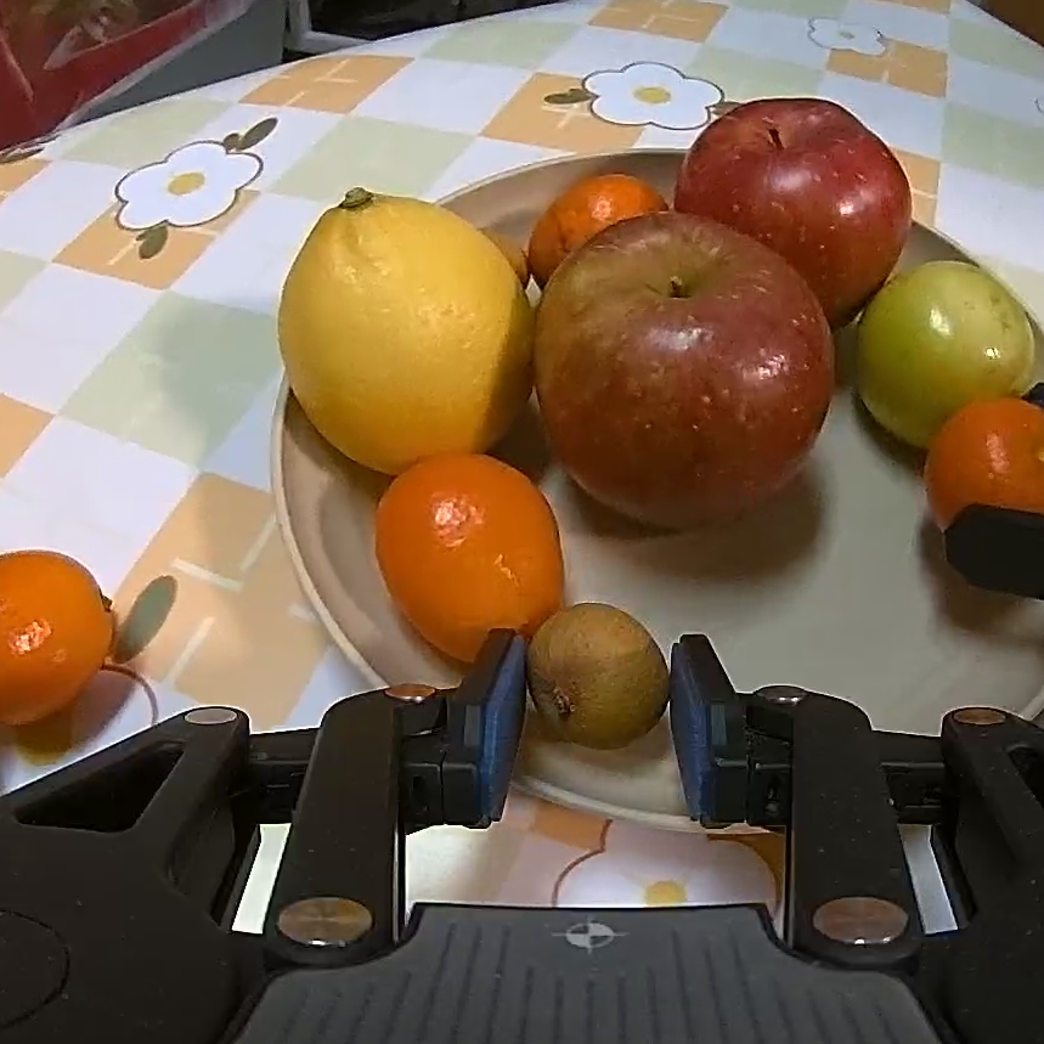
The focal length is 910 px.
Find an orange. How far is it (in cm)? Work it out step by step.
Position in the image: (464, 536)
Edges: (388, 588), (552, 512)
Size in pixels = √((552 − 388)² + (588 − 512)²) = 181 px
True size ≈ 3.5 cm
Distance = focal length × true size ÷ size in pixels = 910 × 3.5 ÷ 181 = 17.6 cm
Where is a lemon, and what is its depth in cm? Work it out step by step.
Position in the image: (404, 316)
Edges: (347, 456), (465, 221)
Size in pixels = √((465 − 347)² + (456 − 221)²) = 263 px
True size ≈ 5.4 cm
Distance = focal length × true size ÷ size in pixels = 910 × 5.4 ÷ 263 = 18.7 cm
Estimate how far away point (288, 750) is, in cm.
9.6
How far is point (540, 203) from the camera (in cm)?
25.0
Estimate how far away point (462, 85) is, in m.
0.338
